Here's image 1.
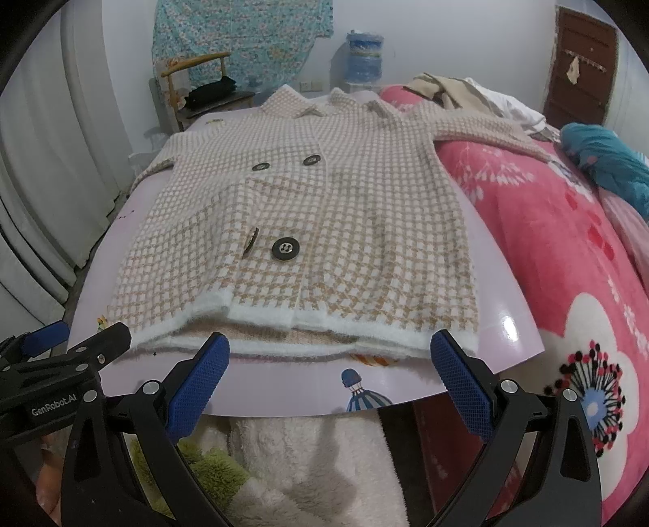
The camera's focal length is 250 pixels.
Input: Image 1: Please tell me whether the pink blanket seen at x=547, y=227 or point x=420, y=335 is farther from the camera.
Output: the pink blanket seen at x=547, y=227
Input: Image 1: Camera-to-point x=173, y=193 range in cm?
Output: 31.4 centimetres
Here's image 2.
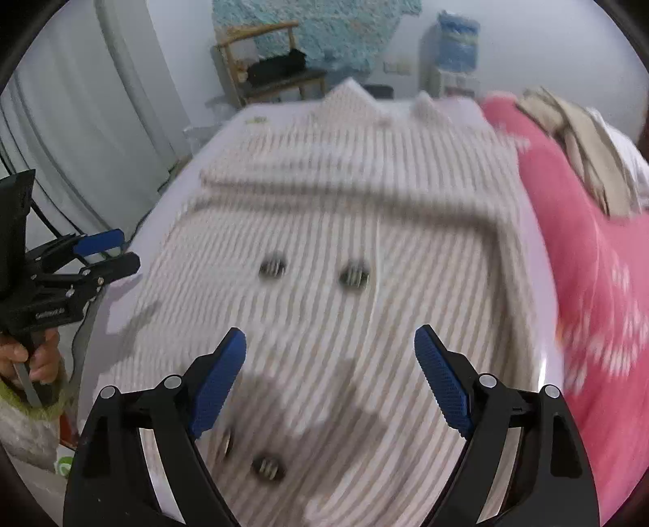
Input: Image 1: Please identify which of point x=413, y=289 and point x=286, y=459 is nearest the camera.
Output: point x=286, y=459
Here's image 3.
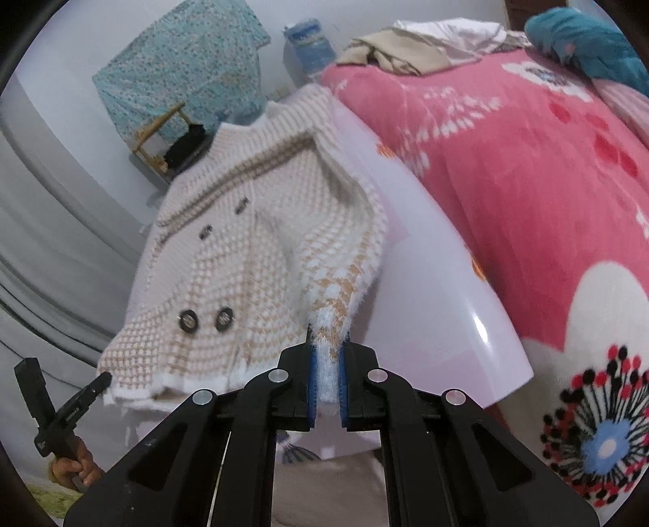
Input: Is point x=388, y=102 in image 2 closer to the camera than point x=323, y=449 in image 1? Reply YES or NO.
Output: NO
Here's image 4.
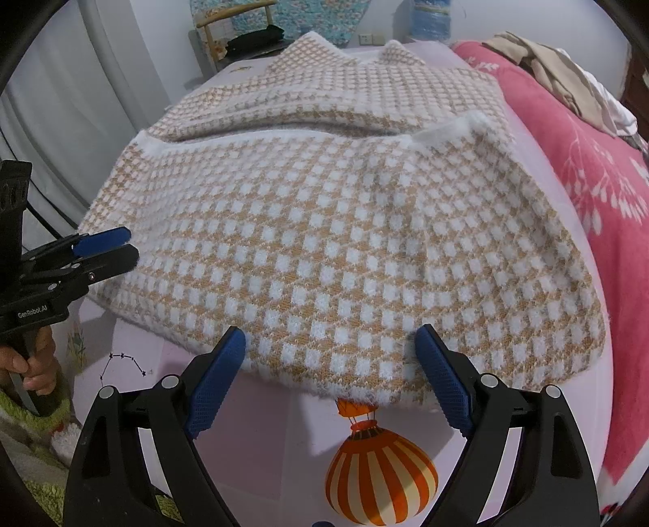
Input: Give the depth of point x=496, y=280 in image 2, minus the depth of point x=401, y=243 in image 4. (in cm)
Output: 7.4 centimetres
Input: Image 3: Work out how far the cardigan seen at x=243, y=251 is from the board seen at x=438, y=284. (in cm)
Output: 21.5 centimetres
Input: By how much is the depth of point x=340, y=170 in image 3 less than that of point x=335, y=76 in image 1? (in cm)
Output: 123.9 centimetres
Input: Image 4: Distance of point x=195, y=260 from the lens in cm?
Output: 12.0 centimetres
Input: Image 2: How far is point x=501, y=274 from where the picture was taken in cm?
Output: 20.1 centimetres
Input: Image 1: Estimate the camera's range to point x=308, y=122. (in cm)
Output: 46.0 centimetres
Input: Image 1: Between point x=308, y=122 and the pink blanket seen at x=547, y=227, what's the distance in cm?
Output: 46.4 centimetres
